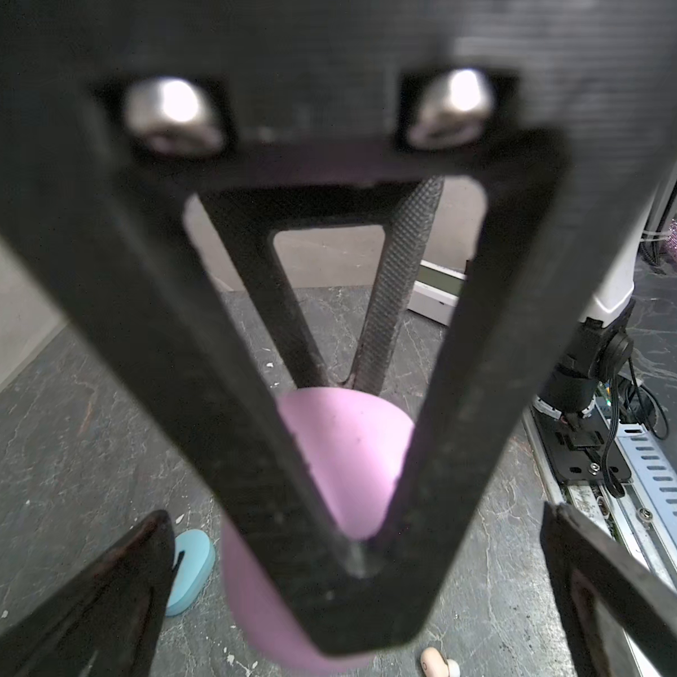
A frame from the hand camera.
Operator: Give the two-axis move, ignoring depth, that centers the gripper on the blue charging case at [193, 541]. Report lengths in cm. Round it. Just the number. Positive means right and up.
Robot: -15, -23
